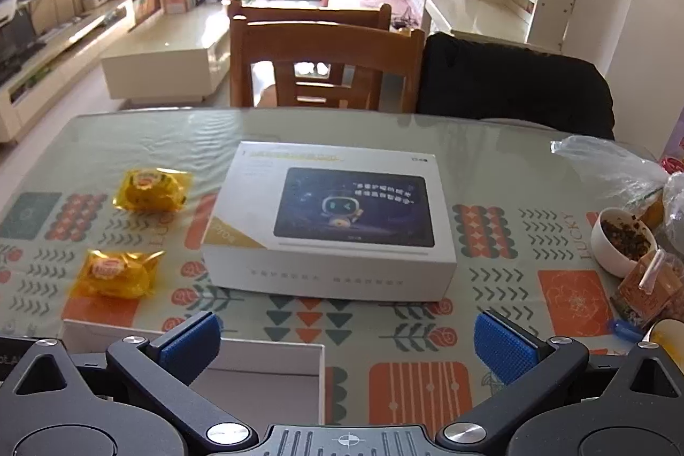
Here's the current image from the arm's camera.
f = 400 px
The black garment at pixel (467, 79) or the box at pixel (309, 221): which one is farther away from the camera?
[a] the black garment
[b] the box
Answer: a
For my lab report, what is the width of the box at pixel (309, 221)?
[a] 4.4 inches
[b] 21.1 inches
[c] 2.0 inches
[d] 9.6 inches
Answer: d
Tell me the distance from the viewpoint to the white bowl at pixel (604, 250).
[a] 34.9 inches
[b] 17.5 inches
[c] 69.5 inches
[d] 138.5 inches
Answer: b
